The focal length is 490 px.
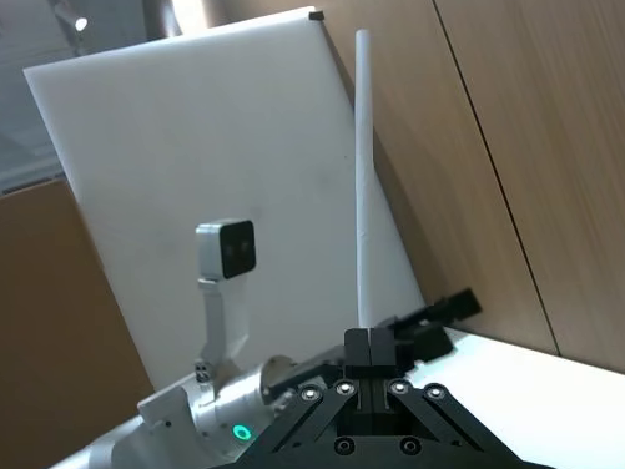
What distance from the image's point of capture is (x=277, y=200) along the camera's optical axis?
0.903 m

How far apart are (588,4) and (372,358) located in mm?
447

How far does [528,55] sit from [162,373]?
0.725m

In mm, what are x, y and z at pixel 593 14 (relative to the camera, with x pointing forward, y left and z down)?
(437, -262, -206)

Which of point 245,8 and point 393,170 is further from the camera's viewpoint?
point 245,8

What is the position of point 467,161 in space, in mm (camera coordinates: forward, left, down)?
(696, -224, -106)

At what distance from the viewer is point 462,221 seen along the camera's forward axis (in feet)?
2.519

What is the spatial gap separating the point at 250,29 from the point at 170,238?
16.02 inches

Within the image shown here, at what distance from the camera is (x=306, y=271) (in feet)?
3.003

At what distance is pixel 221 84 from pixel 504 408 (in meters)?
0.688

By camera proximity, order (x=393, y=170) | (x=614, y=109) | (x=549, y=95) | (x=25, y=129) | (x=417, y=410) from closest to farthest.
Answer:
(x=417, y=410)
(x=614, y=109)
(x=549, y=95)
(x=393, y=170)
(x=25, y=129)

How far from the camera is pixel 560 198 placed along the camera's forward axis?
56.5 cm

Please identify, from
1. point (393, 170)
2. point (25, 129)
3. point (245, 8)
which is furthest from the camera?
point (25, 129)

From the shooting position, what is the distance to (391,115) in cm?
83.8

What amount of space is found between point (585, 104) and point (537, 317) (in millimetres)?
331

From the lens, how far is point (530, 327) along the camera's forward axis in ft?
2.335

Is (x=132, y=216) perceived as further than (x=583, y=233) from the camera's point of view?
Yes

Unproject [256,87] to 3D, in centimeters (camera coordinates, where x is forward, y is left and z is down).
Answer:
(89.4, 10.1, -26.8)

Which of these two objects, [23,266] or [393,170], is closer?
[23,266]

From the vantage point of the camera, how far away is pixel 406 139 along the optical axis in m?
0.826

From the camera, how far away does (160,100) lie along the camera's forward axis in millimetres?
844

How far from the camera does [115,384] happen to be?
81.4 cm

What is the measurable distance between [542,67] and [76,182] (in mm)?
699
